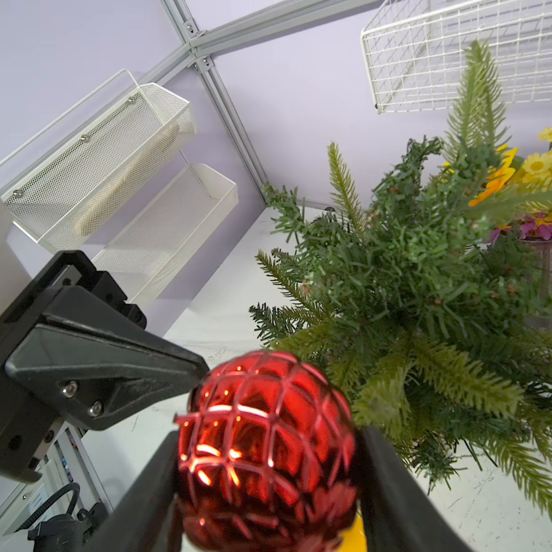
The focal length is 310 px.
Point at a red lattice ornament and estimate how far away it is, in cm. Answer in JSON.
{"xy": [267, 493], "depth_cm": 7.6}
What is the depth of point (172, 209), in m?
0.691
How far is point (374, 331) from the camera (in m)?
0.177
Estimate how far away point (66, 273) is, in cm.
17.3
